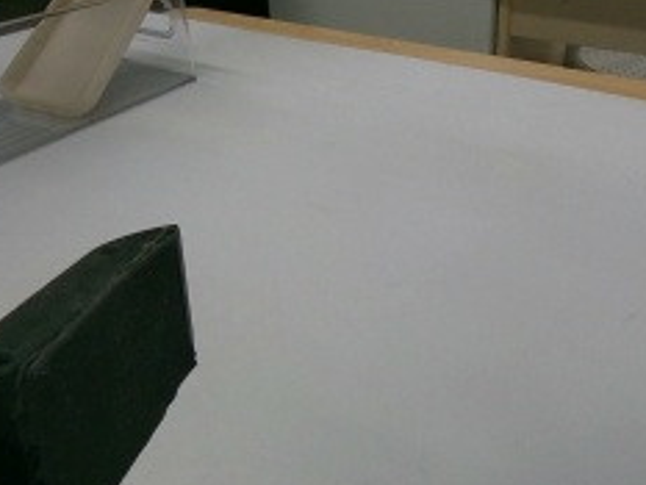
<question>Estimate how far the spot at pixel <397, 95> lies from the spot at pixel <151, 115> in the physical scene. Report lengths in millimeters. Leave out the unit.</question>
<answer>167</answer>
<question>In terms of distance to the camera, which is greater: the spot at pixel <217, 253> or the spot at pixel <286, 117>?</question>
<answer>spot at pixel <286, 117></answer>
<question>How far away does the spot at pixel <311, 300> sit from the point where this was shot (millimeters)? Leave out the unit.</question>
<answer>249</answer>
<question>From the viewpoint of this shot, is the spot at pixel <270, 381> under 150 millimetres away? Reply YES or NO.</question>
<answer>NO</answer>
